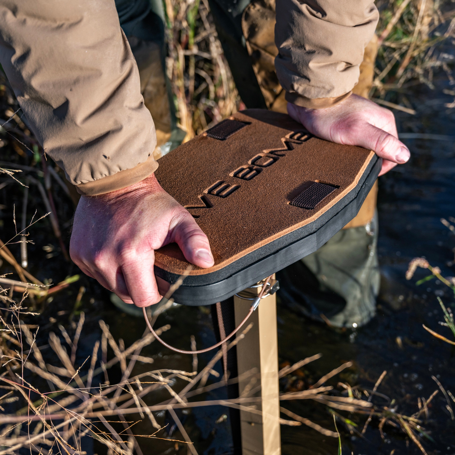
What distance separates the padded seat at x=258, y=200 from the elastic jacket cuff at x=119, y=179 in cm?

12.8 centimetres

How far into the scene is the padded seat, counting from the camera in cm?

61.1 centimetres

